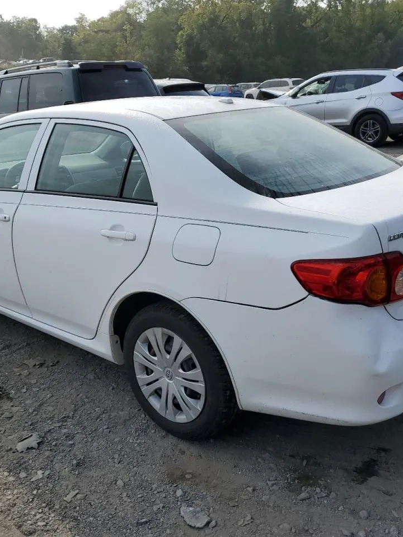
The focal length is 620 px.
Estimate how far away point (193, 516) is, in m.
2.594
